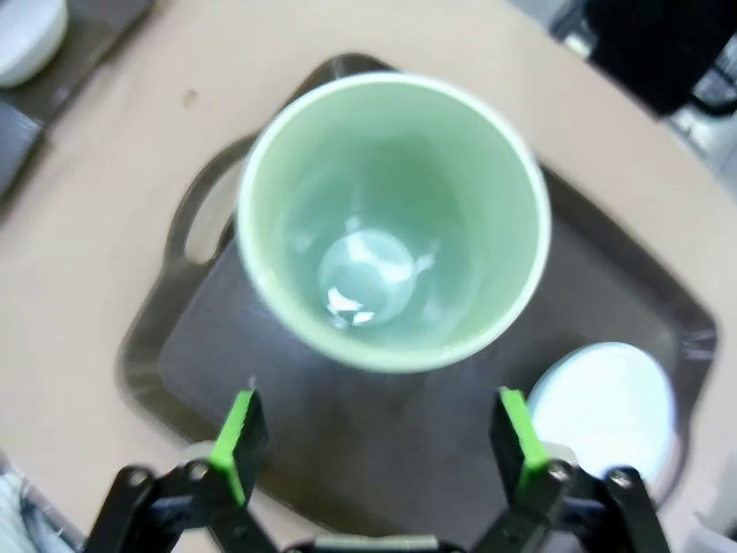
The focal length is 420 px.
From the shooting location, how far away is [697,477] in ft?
0.930

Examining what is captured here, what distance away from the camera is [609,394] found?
0.225 m

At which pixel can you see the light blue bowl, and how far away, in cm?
[605,408], 22.4 cm

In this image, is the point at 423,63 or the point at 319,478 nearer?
the point at 319,478

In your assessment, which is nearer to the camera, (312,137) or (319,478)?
(312,137)

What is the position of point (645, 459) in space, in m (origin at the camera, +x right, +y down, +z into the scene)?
(0.179, 0.115, 0.219)

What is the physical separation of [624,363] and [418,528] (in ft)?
0.584

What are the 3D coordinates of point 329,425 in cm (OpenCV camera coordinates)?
(-2.9, 9.1, 26.1)

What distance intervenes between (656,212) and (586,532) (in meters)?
0.311

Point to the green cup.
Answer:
(392,220)

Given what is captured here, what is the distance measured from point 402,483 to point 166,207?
252 millimetres

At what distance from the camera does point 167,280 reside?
0.795 feet

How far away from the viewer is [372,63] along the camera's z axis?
262 millimetres

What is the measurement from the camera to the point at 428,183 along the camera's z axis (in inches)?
6.77

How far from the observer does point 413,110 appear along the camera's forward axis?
5.05 inches

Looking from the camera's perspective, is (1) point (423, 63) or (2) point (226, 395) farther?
(1) point (423, 63)

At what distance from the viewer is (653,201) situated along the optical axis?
301mm

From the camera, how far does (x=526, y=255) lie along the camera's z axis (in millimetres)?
120

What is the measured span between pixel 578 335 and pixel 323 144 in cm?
23.7
